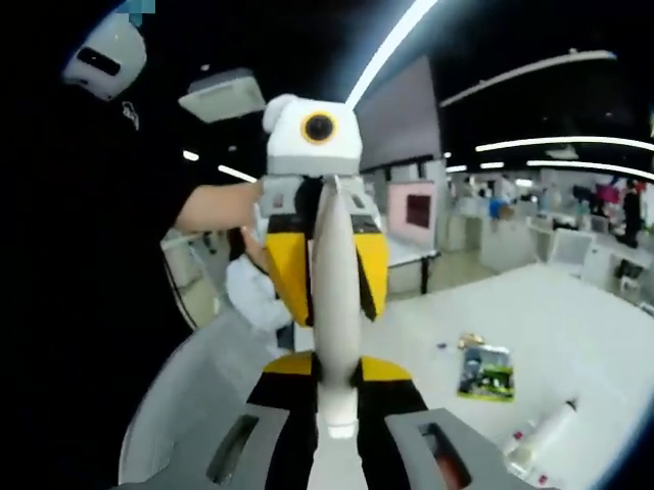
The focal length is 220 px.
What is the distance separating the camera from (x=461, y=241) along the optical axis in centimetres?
329.1

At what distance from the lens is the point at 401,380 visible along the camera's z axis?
79 millimetres

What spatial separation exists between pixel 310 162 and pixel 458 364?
1.452 feet

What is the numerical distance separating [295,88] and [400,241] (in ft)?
9.006

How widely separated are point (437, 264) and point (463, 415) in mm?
3020

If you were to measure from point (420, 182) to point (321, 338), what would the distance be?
0.729 metres

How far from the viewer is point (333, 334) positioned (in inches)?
3.68

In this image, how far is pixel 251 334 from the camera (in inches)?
13.93

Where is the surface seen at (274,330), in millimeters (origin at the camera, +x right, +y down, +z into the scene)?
(-260, 301, 804)

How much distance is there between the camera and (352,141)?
158 mm

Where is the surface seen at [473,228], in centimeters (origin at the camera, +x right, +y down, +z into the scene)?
(219.4, -43.9, 304.7)

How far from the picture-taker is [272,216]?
0.462 feet

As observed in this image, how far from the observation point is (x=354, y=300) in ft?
0.309

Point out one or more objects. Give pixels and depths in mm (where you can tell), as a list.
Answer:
- desk (572, 315)
- white tube (336, 296): 92 mm
- printed packet (486, 373): 302 mm

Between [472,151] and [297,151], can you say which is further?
[472,151]

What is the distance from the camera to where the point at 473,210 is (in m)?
2.834

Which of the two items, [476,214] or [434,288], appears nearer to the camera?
[434,288]

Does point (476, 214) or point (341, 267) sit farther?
point (476, 214)
